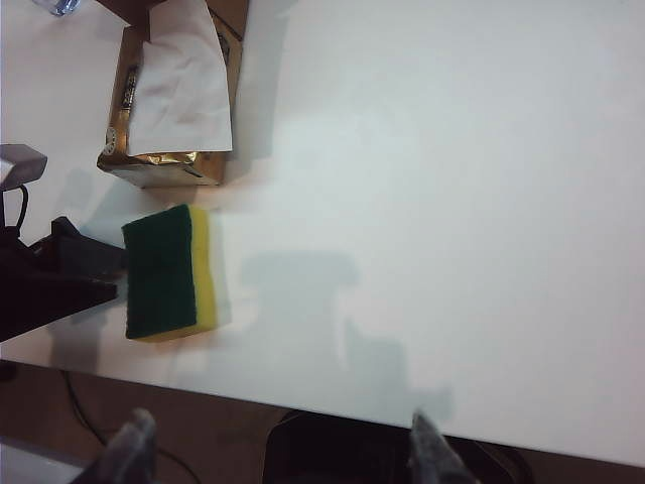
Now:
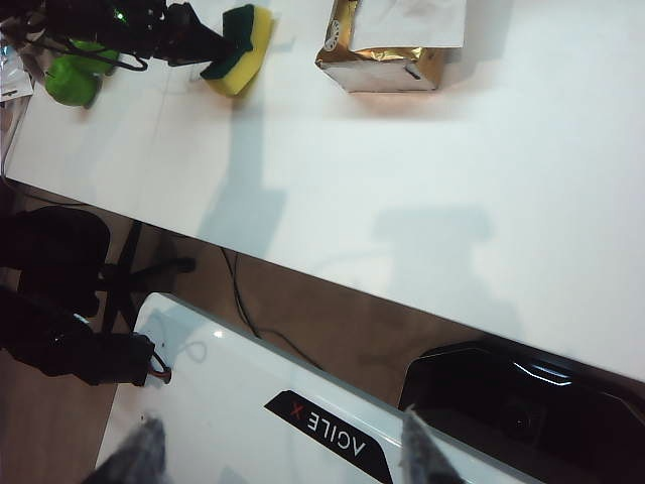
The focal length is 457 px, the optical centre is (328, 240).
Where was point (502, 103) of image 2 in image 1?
[276, 195]
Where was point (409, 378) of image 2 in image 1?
[270, 449]
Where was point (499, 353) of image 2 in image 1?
hidden
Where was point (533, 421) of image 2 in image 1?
[386, 462]
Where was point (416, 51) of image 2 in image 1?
[191, 156]
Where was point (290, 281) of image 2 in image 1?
hidden
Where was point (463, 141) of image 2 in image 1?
[249, 230]
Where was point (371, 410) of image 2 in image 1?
out of view
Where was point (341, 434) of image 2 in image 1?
out of view
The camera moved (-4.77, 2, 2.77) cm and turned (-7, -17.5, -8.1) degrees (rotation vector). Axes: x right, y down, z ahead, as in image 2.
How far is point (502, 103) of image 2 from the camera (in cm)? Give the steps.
Match in image 1: (276, 195)
Lens distortion: small
Corrected for the turn = (276, 195) rotated by (7, 17.5, 8.1) degrees = (428, 139)
Disparity in x = 428 - 502 = -74 px
Pixels from centre = 428 - 328 = 100 px
Depth = (focal length * move right - pixels from centre * move ahead) / disparity = (457 * (-4.77) - 100 * 2.77) / (-74) = (-2179.89 - 277) / (-74) = -2456.89 / (-74) = 33.2 cm
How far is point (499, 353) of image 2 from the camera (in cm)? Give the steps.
Match in image 1: hidden, so can't triangulate
Estimated depth ~ 99.4 cm
